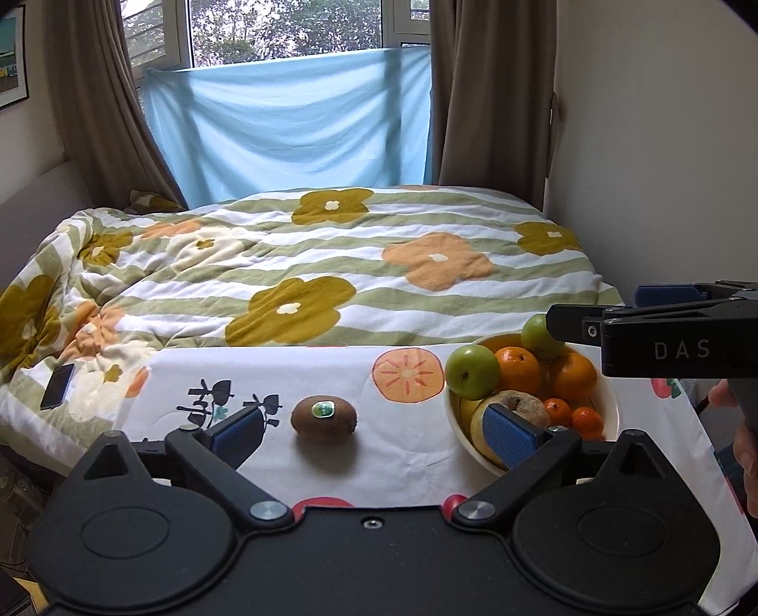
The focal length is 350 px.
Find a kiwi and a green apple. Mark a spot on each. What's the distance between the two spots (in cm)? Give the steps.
Kiwi: at (322, 420), depth ~ 31.6 cm
Green apple: at (472, 368), depth ~ 31.0 cm
Gap in the image plane ~ 14.5 cm
Depth gap = 31.6 - 31.0 = 0.6 cm
Distance = sqrt(gap in the image plane**2 + depth gap**2) = sqrt(14.5**2 + 0.6**2) = 14.5 cm
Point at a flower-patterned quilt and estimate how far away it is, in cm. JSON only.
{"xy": [411, 264], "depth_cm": 89.2}
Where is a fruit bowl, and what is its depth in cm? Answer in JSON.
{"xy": [604, 401], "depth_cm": 32.5}
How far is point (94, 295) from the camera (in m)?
0.83
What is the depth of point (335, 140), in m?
1.40
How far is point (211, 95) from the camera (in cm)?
118.5
